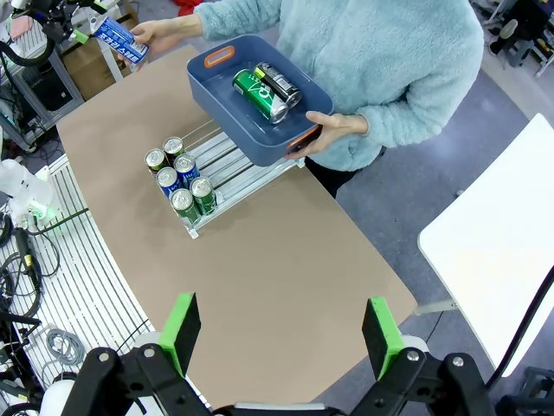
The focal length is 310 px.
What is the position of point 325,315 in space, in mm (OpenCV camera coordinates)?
(128, 252, 757)

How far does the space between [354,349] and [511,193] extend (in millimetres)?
817

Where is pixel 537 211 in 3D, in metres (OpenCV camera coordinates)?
(1.020, -0.019, 0.904)

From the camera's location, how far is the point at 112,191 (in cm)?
83.2

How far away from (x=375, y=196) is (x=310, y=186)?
1136 mm

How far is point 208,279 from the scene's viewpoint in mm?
770

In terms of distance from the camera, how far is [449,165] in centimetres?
199.6

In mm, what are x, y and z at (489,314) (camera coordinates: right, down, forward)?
(667, 306, 773)

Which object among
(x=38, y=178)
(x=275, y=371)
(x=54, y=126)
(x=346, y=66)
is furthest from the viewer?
(x=54, y=126)

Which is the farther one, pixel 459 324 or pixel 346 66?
pixel 459 324

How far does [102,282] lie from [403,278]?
1574 mm

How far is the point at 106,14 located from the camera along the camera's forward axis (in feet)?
5.753

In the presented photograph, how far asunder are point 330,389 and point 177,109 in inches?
60.40

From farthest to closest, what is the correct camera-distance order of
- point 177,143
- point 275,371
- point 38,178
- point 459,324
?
point 459,324, point 38,178, point 177,143, point 275,371

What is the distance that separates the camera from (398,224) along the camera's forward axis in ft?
5.990

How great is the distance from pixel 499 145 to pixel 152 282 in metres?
2.729

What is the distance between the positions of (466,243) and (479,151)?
1702 millimetres

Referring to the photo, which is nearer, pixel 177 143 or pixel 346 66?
pixel 346 66

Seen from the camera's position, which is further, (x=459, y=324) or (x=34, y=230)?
(x=459, y=324)

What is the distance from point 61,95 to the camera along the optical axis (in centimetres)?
168.7

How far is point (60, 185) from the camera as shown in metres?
0.964

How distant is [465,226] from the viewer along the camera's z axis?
866 mm

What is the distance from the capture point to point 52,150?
70.36 inches
